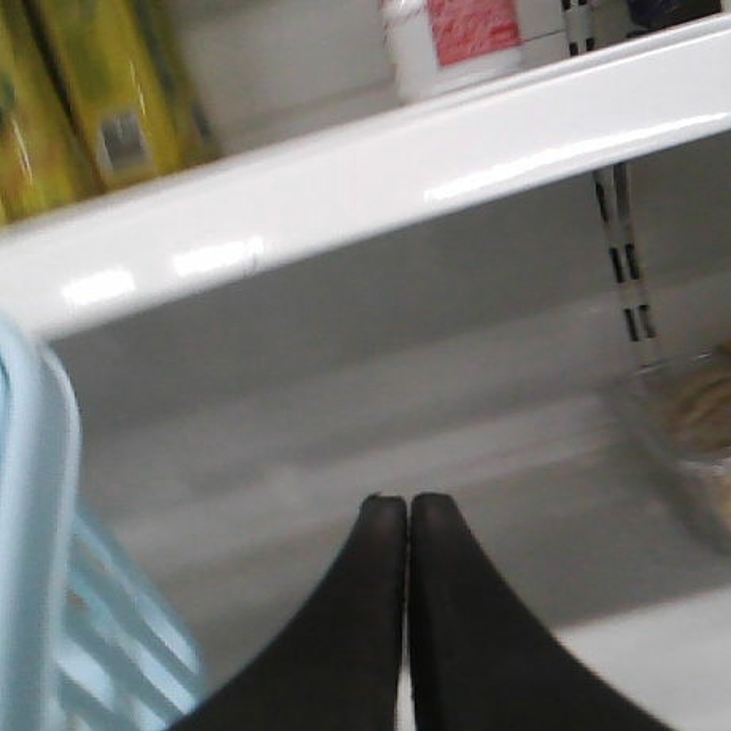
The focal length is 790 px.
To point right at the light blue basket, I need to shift 7.4 cm to the left and 3.9 cm down.
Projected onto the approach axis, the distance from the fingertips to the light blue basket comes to 2.4 cm.
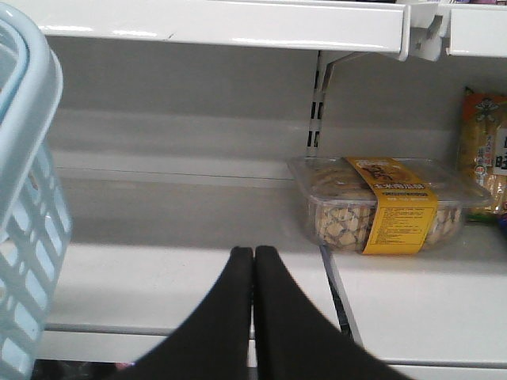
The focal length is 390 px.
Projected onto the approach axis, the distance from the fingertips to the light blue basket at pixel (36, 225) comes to 9.1 cm.
